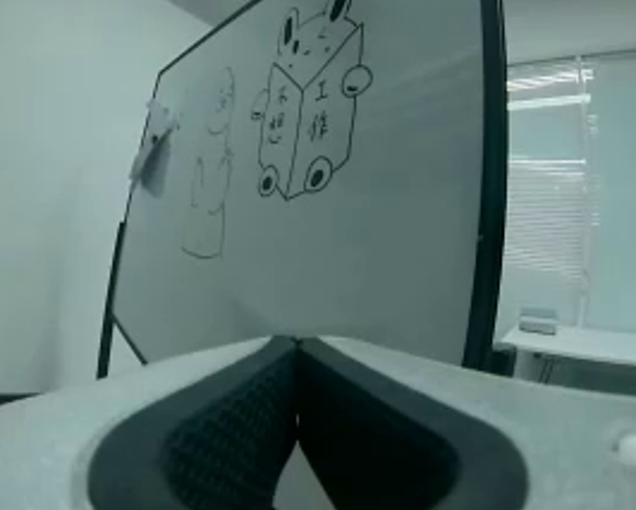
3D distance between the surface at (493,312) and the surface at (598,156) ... 2.1 m
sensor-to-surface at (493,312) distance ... 0.3 m
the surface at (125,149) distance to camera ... 1.8 m
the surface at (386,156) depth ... 0.4 m
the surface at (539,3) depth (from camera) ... 1.8 m
